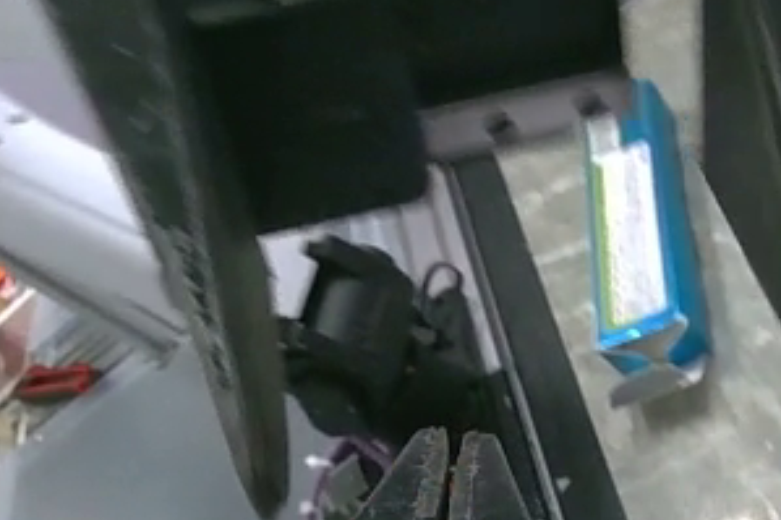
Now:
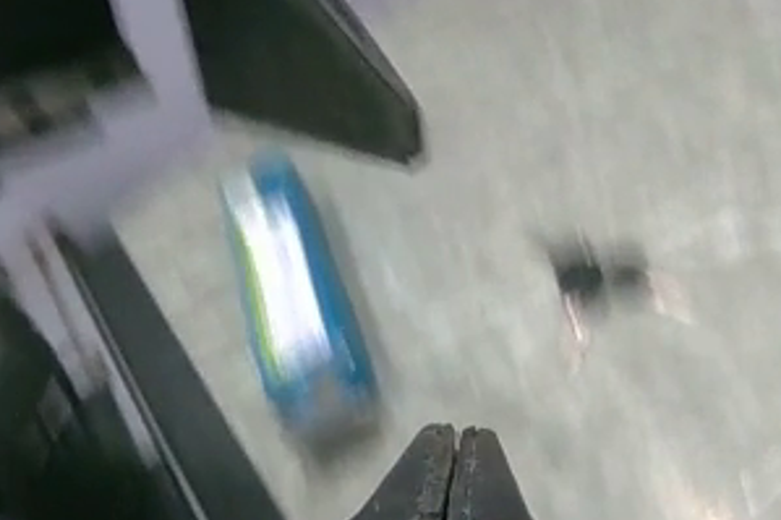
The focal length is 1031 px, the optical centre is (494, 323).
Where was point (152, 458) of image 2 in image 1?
[500, 387]
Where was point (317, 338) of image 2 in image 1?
[657, 301]
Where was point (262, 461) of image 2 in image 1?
[595, 406]
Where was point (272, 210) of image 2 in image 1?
[630, 145]
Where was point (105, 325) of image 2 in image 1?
[469, 229]
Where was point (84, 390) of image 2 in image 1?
[446, 295]
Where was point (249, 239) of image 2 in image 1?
[604, 175]
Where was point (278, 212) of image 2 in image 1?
[634, 149]
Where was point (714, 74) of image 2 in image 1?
out of view
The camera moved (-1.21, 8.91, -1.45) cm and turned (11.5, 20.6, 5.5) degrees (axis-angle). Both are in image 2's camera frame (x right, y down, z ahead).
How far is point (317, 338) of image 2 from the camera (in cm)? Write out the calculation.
Same point in image 1: (657, 301)
Lens distortion: small
With the camera's turn undone = (657, 301) rotated by (-11.5, -20.6, -5.5) degrees = (288, 515)
Disparity in y = 515 − 338 = 177 px
Pixels from centre = 515 − 323 = 192 px
Depth = (focal length × move down − pixels from centre × move ahead) ÷ disparity = (1031 × 8.91 − 192 × (-1.45)) ÷ 177 = (9186.21 − (-278.4)) ÷ 177 = 9464.61 ÷ 177 = 53.5 cm
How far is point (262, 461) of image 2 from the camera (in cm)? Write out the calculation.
Same point in image 1: (595, 406)
Lens distortion: small
With the camera's turn undone = (595, 406) rotated by (-11.5, -20.6, -5.5) degrees = (232, 636)
Disparity in y = 636 − 461 = 175 px
Pixels from centre = 636 − 323 = 313 px
Depth = (focal length × move down − pixels from centre × move ahead) ÷ disparity = (1031 × 8.91 − 313 × (-1.45)) ÷ 175 = (9186.21 − (-453.85)) ÷ 175 = 9640.06 ÷ 175 = 55.1 cm
